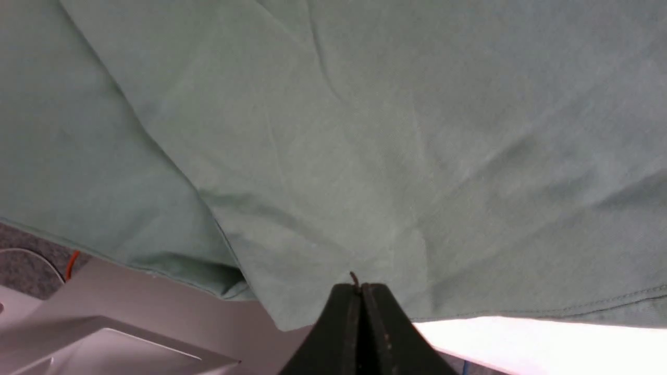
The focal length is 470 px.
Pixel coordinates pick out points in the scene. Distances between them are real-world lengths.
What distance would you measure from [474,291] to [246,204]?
111 millimetres

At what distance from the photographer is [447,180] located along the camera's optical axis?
0.206 meters

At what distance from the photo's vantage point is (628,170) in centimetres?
19.2

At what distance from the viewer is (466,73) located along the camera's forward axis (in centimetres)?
19.8

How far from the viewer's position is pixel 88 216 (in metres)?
0.236

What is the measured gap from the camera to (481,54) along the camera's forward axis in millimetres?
196

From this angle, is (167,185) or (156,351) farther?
(156,351)

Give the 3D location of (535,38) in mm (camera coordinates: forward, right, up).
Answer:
(192, 77, 64)

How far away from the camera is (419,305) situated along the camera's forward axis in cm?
21.6

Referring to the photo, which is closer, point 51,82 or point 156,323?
point 51,82

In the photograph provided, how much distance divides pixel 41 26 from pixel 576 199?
258 millimetres

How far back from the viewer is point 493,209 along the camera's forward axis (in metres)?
0.202

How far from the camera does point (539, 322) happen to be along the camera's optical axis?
0.220m

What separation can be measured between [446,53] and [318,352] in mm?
152

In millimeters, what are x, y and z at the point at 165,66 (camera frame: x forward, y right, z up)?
(219, -82, 60)

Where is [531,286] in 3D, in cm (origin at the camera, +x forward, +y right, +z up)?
(20.2, 8.0, -3.9)

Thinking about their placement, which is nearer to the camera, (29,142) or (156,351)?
(29,142)

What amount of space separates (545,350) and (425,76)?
5.52 inches

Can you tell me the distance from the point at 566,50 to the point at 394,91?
0.070m

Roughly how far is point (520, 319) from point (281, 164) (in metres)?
0.133

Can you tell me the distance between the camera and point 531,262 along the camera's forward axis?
0.658 feet
